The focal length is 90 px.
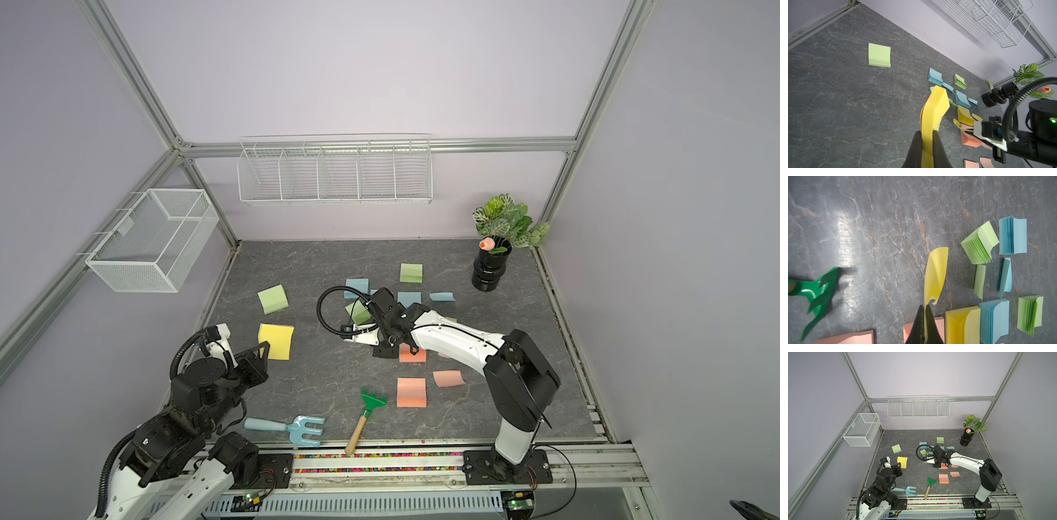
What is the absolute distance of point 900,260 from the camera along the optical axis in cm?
16.5

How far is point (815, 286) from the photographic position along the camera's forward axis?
11.7 centimetres

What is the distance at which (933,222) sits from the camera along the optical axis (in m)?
0.178

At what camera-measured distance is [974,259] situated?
7.45 inches

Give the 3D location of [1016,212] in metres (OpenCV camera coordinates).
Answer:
(0.231, -0.106, 0.234)

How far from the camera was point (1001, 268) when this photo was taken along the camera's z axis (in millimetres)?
228

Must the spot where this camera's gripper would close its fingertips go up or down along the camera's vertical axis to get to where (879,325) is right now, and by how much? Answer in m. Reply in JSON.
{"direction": "down", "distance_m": 0.057}

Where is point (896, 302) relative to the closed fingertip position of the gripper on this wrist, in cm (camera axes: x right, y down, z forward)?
(-4.7, 2.3, 7.1)

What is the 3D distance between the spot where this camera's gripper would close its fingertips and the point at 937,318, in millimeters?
108

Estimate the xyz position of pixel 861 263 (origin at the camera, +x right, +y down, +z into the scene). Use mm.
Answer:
(-97, 9, 150)

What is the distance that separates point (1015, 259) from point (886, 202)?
1.047 ft

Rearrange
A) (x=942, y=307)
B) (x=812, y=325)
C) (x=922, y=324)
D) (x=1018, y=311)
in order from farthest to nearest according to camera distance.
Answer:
(x=1018, y=311) > (x=942, y=307) > (x=812, y=325) > (x=922, y=324)

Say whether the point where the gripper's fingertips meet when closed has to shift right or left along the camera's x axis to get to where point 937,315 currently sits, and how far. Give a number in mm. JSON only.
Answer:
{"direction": "right", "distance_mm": 28}

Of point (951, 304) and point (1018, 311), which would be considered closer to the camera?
point (951, 304)

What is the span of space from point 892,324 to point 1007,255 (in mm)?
292

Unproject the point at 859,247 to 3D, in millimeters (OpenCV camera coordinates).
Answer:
(-100, -15, 148)

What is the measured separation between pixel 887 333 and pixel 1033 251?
398 millimetres

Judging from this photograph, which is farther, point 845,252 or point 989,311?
point 989,311

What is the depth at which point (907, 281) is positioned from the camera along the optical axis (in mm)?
169

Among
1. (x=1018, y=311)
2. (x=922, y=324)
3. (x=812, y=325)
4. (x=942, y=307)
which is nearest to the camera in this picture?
(x=922, y=324)

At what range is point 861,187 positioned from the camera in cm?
14.6

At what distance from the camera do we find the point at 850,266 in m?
0.146

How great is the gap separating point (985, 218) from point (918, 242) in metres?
0.162

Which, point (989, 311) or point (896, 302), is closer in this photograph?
point (896, 302)

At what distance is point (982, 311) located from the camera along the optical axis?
8.07 inches

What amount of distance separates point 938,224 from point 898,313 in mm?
170

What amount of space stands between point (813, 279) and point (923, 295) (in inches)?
6.58
